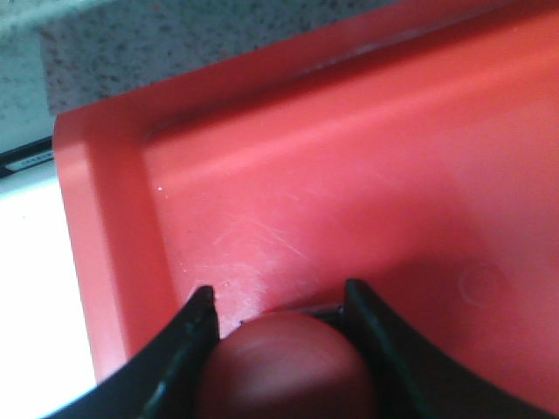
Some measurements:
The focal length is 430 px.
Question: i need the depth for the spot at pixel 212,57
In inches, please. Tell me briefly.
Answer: The depth of the spot at pixel 212,57 is 5.3 in.

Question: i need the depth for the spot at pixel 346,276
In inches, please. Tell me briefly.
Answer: The depth of the spot at pixel 346,276 is 6.6 in.

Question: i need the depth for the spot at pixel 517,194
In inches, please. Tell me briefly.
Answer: The depth of the spot at pixel 517,194 is 6.6 in.

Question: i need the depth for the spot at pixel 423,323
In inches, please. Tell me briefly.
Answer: The depth of the spot at pixel 423,323 is 6.3 in.

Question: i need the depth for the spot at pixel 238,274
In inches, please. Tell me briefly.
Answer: The depth of the spot at pixel 238,274 is 6.8 in.

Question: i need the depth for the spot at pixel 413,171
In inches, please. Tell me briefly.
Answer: The depth of the spot at pixel 413,171 is 6.9 in.

